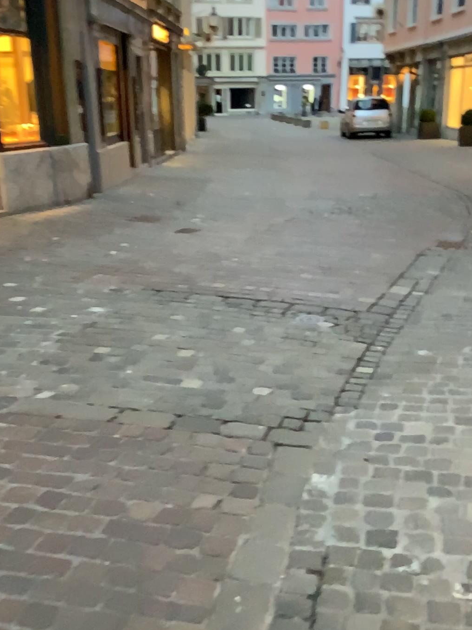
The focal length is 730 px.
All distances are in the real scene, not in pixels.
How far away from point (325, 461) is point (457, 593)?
0.88 m

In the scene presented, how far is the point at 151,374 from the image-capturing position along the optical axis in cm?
368

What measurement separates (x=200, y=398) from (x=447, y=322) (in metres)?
1.87

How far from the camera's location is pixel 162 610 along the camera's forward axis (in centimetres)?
195

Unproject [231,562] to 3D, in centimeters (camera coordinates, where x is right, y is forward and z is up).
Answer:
(-1, 217, -74)

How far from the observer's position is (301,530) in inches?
91.9

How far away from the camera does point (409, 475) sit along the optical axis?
8.71 feet

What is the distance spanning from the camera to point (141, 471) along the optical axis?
8.87ft

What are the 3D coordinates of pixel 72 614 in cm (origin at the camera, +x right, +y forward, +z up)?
(-43, 193, -79)

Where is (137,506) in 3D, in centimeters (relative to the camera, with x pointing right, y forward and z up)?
(-33, 247, -65)

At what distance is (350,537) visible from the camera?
2.28 m

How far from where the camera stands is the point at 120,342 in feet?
13.7

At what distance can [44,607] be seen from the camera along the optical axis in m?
1.95

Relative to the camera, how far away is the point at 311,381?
142 inches
